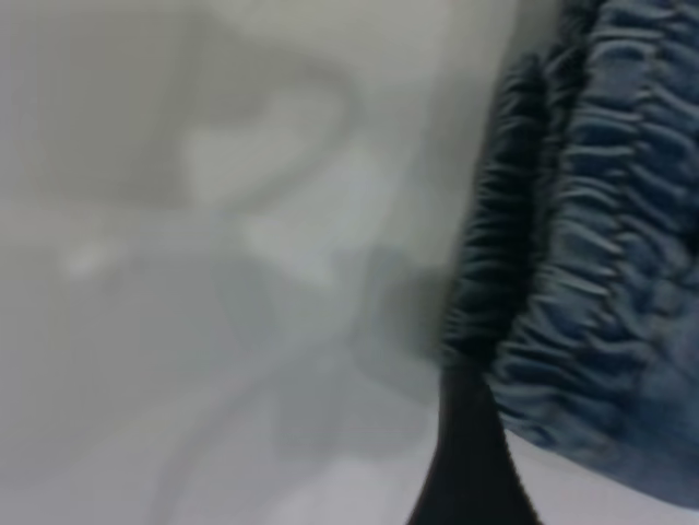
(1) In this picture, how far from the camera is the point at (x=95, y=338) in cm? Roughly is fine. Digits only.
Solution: 18
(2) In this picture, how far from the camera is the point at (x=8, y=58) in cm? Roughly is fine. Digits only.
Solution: 17
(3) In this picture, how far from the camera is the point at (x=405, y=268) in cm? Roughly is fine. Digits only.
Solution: 22
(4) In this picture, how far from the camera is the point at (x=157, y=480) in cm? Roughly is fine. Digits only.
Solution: 19
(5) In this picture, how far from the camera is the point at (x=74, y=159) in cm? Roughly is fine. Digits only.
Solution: 18
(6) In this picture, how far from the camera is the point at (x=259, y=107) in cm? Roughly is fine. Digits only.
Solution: 19
